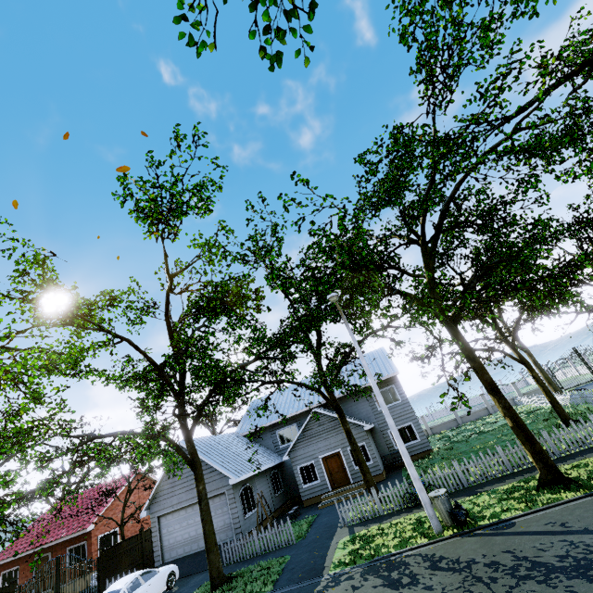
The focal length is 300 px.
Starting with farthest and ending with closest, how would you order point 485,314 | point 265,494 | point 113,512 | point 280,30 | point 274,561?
point 113,512
point 265,494
point 274,561
point 485,314
point 280,30

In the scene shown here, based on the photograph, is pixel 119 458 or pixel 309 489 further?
pixel 309 489

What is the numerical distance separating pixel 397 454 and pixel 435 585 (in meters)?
16.6

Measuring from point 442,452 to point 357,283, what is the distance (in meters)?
15.5

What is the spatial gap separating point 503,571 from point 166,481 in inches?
748

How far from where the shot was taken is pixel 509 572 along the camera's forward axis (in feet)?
22.8

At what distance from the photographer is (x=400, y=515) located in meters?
12.8

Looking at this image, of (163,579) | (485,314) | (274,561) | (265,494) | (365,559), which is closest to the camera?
(485,314)

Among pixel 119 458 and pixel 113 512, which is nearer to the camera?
pixel 119 458

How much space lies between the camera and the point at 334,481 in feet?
68.4

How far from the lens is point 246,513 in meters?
18.2

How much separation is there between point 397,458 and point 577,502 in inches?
597

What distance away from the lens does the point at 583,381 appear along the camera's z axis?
32.7m

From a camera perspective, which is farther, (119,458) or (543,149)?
(119,458)

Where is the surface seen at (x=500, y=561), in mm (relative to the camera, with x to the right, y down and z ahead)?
(5125, 6659, 7438)

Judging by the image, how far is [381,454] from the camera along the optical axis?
23094 millimetres

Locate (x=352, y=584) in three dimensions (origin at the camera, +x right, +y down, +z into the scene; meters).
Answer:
(1.71, 8.77, 9.04)

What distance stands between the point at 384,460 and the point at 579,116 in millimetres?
22900

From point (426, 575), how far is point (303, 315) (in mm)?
9697

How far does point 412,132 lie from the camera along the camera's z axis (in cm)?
773

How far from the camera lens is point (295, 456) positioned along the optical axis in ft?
72.6

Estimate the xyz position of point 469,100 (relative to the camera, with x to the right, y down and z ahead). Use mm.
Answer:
(5646, -6403, 9688)

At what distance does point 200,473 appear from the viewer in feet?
47.1
